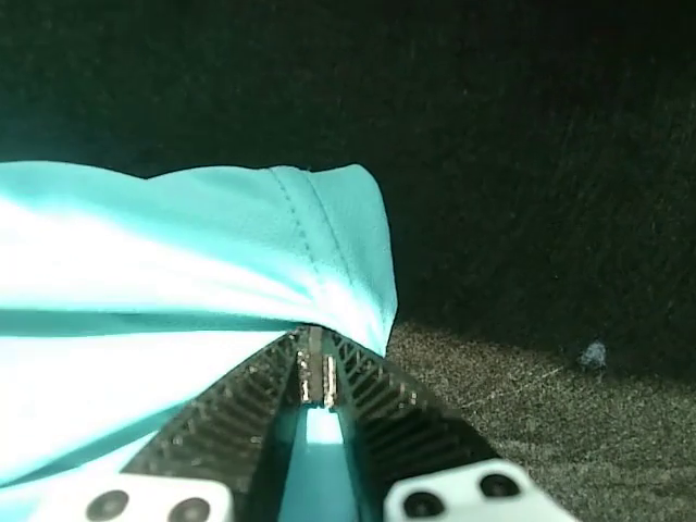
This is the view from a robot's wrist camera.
Work out how far the turquoise shirt at (x=163, y=245) is from the camera's viewpoint. [mm] Tell me briefly. Close to 121 millimeters.
Say the depth of the spot at (x=392, y=64). [mm] Tell me briefly. Around 140 millimeters.
From where this photo was taken, how far away is the spot at (x=654, y=235)? [mm] Tell me briefly. Depth: 147 millimeters.
Which of the two, the spot at (x=33, y=174) or the spot at (x=560, y=408), is further from the camera? Tell me briefly. the spot at (x=560, y=408)
camera to the spot at (x=122, y=343) distance pls
[mm] Tell me briefly. It's 126 millimeters away.
The spot at (x=259, y=318) is how far from the camera? [mm] Tell me briefly. Close to 127 millimeters.
